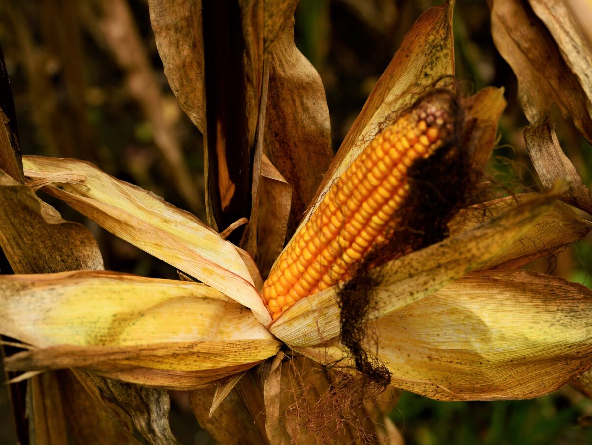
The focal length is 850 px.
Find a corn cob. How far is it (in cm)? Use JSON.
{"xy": [357, 206], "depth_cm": 48.6}
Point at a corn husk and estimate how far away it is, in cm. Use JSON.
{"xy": [499, 336], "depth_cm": 51.9}
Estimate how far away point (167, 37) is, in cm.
55.3
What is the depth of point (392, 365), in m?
0.536
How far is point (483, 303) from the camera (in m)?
0.525
